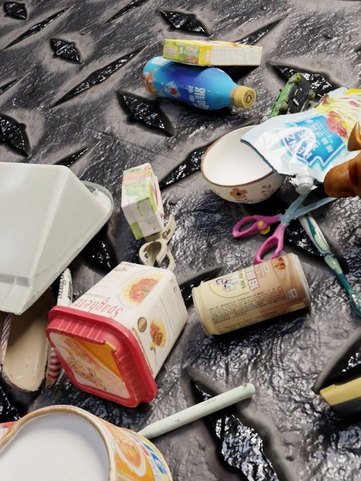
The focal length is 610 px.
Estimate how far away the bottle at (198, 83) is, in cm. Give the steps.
Edges: (142, 74), (255, 98)
Actual size ≈ 18.2 cm
Size in pixels = sqrt((255 - 142)^2 + (98 - 74)^2) = 116 px
Distance = focal length * actual size / size in pixels = 610 * 18.2 / 116 = 95.7 cm
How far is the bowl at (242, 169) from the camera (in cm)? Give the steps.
Edges: (221, 136), (259, 202)
Actual size ≈ 9.7 cm
Size in pixels = sqrt((259 - 221)^2 + (202 - 136)^2) = 76 px
Distance = focal length * actual size / size in pixels = 610 * 9.7 / 76 = 77.9 cm
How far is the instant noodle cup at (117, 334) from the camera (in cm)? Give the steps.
Edges: (123, 261), (123, 405)
Actual size ≈ 15.4 cm
Size in pixels = 405 - 261 = 144 px
Distance = focal length * actual size / size in pixels = 610 * 15.4 / 144 = 65.2 cm
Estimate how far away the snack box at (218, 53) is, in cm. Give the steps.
Edges: (162, 51), (261, 55)
Actual size ≈ 15.7 cm
Size in pixels = sqrt((261 - 162)^2 + (55 - 51)^2) = 99 px
Distance = focal length * actual size / size in pixels = 610 * 15.7 / 99 = 96.7 cm
